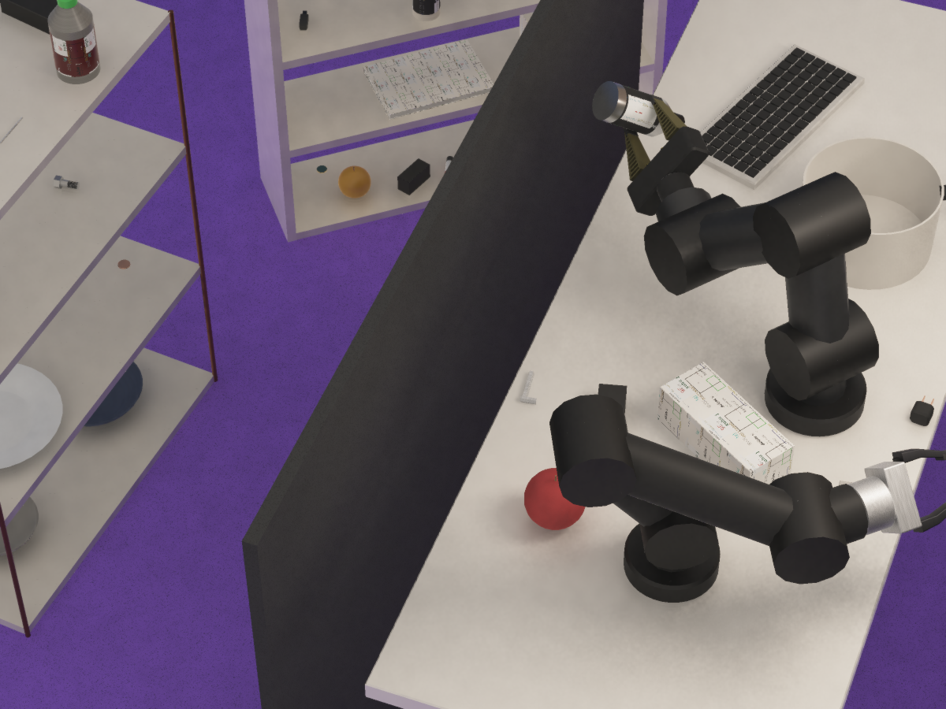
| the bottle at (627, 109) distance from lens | 3.55 metres. |
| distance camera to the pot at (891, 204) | 3.74 metres. |
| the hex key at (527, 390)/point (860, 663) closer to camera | The hex key at (527, 390). |
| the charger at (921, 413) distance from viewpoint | 3.44 metres. |
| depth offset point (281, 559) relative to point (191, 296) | -1.66 metres. |
